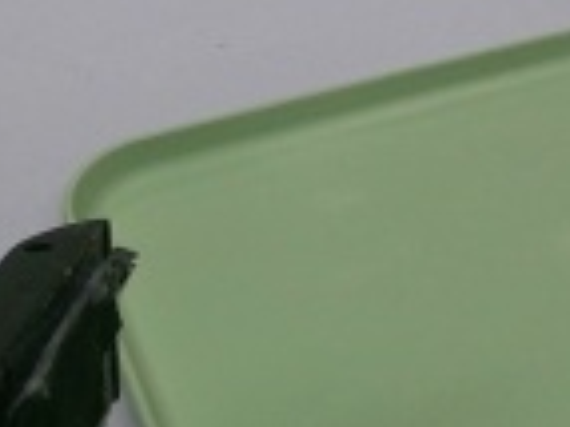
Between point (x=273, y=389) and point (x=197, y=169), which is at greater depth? Point (x=197, y=169).
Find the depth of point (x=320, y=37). About 15.4 inches.
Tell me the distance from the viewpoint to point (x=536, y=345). About 9.8 inches.
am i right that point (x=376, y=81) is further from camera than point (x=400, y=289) Yes.
